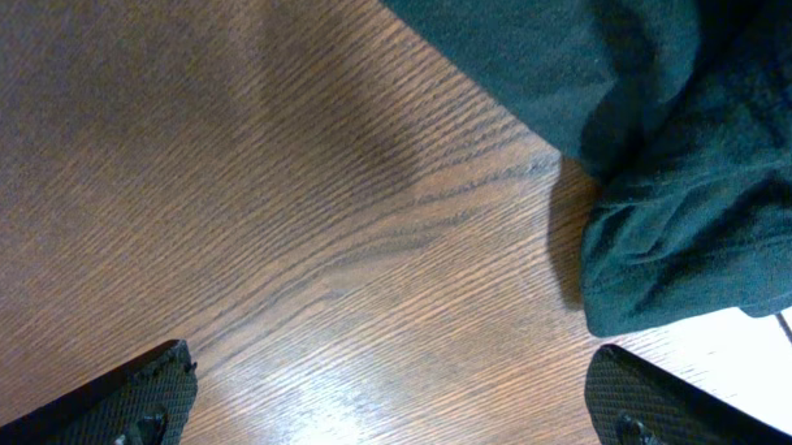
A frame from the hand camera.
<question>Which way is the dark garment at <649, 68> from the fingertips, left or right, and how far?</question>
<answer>Right 2.7 inches.</answer>
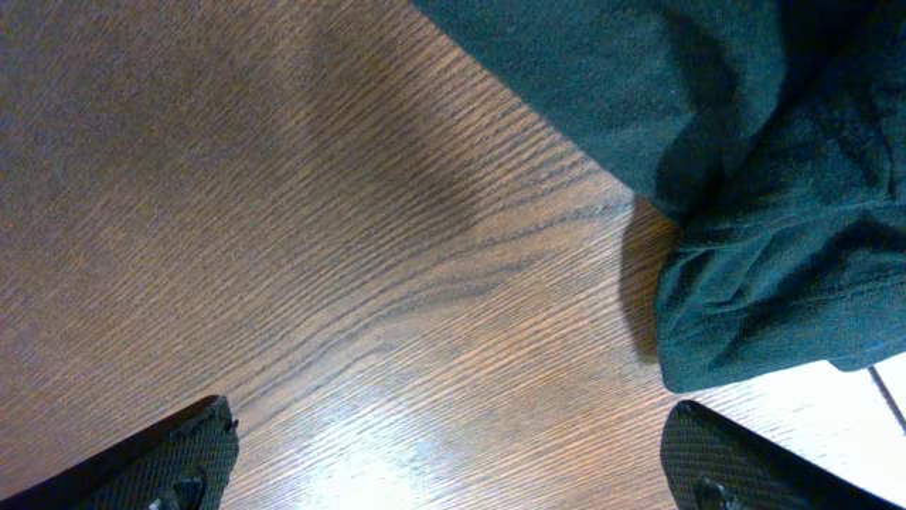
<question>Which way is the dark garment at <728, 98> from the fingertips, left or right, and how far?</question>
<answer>Right 2.7 inches.</answer>
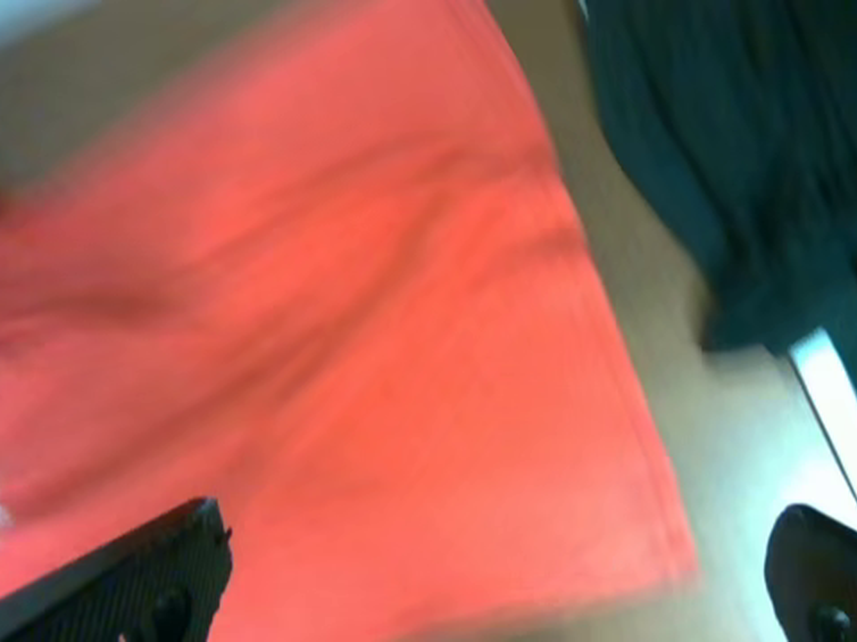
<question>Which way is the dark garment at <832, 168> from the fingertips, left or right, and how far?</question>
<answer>Right 9.2 inches.</answer>
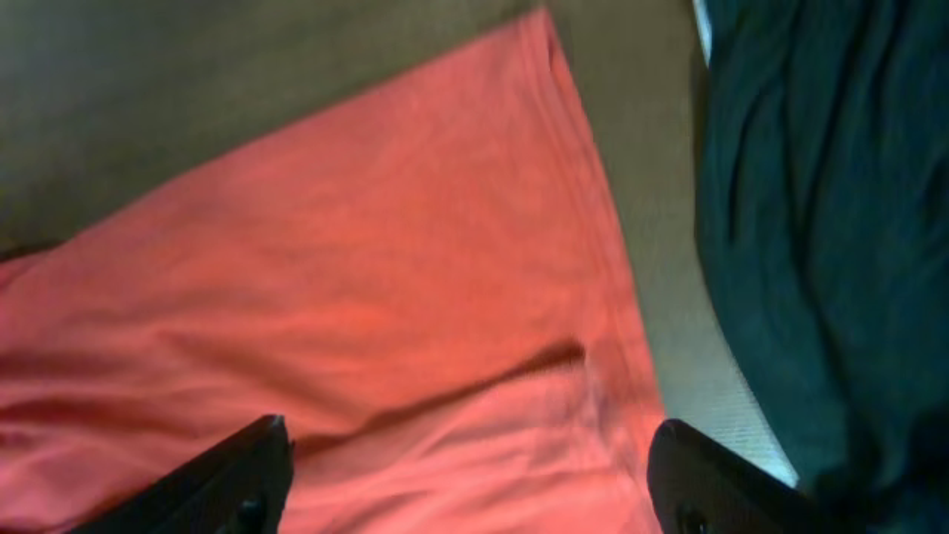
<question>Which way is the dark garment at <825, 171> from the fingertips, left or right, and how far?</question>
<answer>Right 6.7 inches.</answer>
